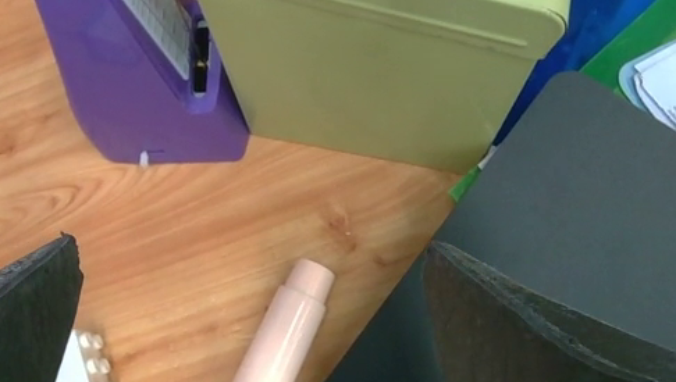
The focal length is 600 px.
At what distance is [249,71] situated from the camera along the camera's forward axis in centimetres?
32.4

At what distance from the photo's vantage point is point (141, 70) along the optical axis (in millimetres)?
310

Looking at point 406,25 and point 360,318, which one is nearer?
point 406,25

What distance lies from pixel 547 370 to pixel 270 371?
268mm

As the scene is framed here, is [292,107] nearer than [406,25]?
No

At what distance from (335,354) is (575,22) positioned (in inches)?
9.99

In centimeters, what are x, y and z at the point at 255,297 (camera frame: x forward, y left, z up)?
(38.0, 5.3, -6.8)

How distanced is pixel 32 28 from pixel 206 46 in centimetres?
17.7

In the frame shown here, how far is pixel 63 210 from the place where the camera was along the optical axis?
1.313ft

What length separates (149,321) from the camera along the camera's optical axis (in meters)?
0.376

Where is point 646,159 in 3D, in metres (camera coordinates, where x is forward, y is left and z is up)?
(0.337, -0.159, 0.017)

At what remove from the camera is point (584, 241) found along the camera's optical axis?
334 millimetres

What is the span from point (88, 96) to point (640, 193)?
30.6cm

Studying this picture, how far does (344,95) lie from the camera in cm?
32.9

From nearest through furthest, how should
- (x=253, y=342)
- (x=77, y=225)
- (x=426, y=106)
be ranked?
(x=426, y=106) → (x=253, y=342) → (x=77, y=225)

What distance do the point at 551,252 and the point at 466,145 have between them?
0.244ft

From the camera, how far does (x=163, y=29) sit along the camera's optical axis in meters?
0.315

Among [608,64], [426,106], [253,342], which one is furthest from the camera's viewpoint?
[608,64]

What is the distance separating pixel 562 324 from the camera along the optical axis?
0.327ft

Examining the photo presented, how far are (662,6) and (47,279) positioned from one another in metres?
0.393

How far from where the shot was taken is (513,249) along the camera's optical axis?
0.335 m

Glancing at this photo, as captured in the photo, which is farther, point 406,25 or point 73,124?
point 73,124

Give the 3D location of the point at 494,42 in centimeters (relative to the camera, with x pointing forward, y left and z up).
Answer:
(25.5, -6.3, 6.1)
